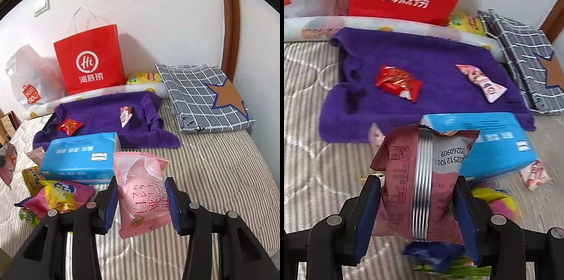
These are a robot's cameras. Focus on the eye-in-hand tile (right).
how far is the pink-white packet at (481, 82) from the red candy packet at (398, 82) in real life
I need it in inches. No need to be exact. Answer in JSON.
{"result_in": 6}
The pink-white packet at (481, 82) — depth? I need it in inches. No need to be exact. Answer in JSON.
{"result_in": 14}
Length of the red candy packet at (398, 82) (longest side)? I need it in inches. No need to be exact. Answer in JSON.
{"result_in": 3}
